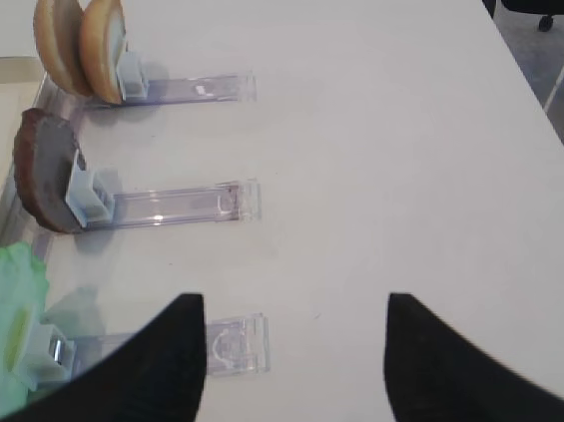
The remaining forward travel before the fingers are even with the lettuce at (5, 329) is 13 cm.
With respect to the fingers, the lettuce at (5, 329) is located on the left.
